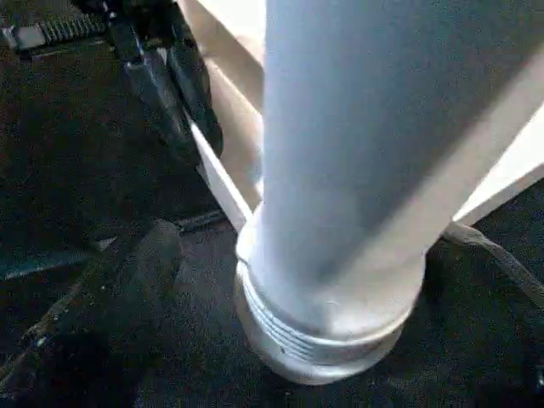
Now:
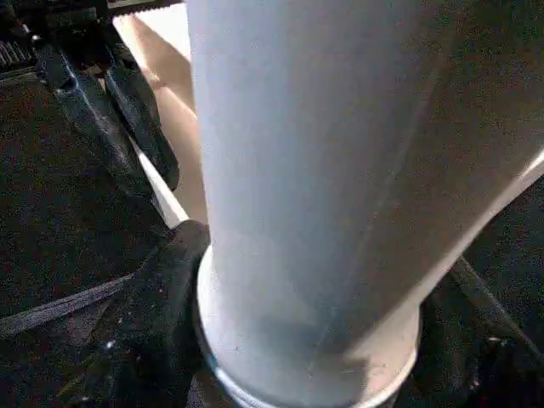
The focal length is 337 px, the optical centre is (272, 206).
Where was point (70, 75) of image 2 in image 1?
[139, 52]
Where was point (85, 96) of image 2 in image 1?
[151, 72]
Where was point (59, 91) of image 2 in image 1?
[129, 65]
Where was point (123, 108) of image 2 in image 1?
[181, 83]
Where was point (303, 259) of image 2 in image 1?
[312, 225]
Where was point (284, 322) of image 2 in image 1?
[296, 270]
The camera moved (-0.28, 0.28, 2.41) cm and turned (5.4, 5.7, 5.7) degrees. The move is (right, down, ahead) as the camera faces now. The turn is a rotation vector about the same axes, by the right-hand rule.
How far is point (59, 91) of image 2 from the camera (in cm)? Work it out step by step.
Match in image 1: (129, 65)
Lens distortion: small
Corrected for the turn = (129, 65) rotated by (-5.4, -5.7, -5.7) degrees = (81, 112)
Parallax in x = 81 - 59 = 22 px
Pixels from centre = 81 - 272 = -191 px
Depth = (focal length × move right - pixels from centre × move ahead) / parallax = (337 × (-0.28) - (-191) × 2.41) / 22 = (-94.36 - (-460.31)) / 22 = 365.95 / 22 = 16.6 cm
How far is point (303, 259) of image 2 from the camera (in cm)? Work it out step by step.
Match in image 1: (312, 225)
Lens distortion: small
Corrected for the turn = (312, 225) rotated by (-5.4, -5.7, -5.7) degrees = (282, 254)
Parallax in x = 282 - 303 = -21 px
Pixels from centre = 282 - 272 = 10 px
Depth = (focal length × move right - pixels from centre × move ahead) / parallax = (337 × (-0.28) - 10 × 2.41) / (-21) = (-94.36 - 24.1) / (-21) = -118.46 / (-21) = 5.6 cm
